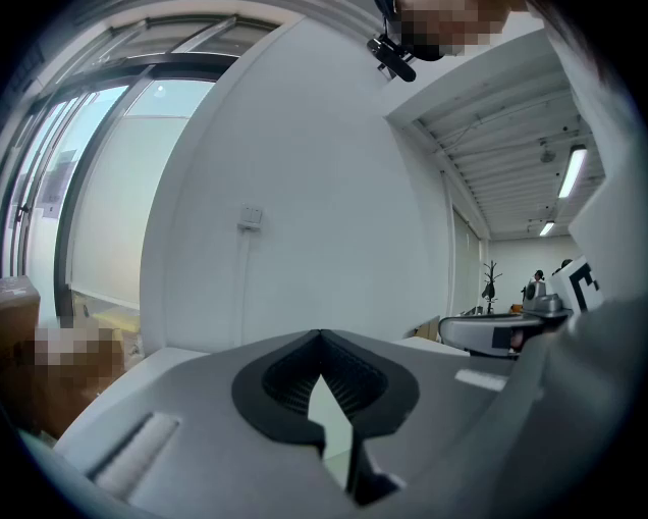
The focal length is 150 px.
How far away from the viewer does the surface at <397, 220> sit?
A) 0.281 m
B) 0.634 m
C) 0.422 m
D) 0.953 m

D

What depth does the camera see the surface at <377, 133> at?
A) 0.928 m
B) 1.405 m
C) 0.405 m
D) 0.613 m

A

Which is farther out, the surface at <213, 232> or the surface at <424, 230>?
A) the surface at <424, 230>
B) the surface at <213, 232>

A

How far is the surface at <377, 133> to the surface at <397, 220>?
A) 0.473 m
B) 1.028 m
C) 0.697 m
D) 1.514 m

C

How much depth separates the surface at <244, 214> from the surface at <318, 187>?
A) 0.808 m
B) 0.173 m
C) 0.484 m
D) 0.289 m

B

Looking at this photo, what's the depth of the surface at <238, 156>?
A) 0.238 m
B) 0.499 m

B

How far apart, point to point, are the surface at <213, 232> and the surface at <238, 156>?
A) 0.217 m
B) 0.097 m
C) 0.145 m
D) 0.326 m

D

